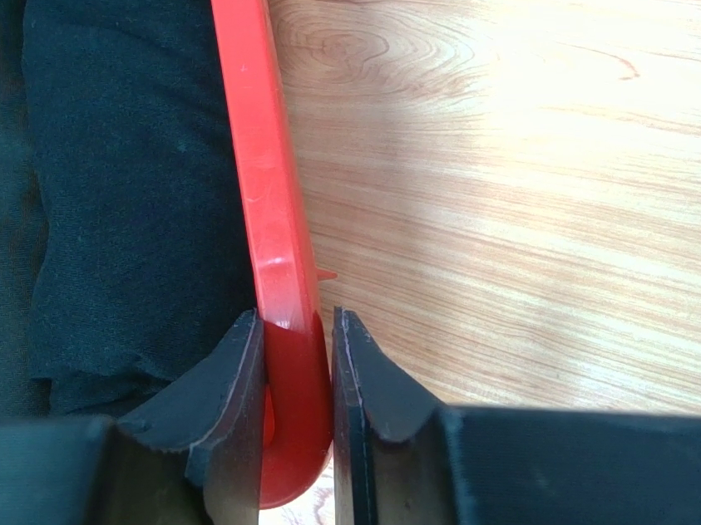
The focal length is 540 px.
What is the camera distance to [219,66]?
18.7cm

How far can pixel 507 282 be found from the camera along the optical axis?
0.20 metres

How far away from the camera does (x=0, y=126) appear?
208 millimetres

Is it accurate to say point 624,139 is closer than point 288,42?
Yes

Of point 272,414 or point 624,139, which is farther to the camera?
point 624,139

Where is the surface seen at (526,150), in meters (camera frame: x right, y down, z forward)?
(0.063, -0.040, 0.200)

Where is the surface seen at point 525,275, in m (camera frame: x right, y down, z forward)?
(0.061, 0.005, 0.197)

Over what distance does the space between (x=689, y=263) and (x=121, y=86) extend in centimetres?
20.4

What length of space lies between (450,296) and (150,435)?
150mm

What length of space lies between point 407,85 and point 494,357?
10.7cm

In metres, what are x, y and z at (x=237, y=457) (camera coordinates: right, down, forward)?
(-0.019, 0.033, 0.089)

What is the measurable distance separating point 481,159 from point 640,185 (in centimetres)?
5.3

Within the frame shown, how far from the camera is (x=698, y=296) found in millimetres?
186

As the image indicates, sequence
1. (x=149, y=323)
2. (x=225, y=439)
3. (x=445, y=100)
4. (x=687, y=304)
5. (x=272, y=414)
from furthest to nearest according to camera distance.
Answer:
(x=445, y=100), (x=687, y=304), (x=149, y=323), (x=272, y=414), (x=225, y=439)

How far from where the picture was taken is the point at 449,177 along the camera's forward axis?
20.5 centimetres

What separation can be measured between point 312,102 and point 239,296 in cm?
9.1

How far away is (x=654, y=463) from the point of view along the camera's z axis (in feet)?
0.11

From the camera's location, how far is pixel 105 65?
188 mm

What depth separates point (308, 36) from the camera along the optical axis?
219 millimetres

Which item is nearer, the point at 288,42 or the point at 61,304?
the point at 61,304

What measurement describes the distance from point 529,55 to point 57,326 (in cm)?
19.0

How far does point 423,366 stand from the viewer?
202 mm

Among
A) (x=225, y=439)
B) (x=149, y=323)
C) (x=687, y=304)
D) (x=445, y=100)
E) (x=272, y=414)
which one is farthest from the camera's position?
(x=445, y=100)
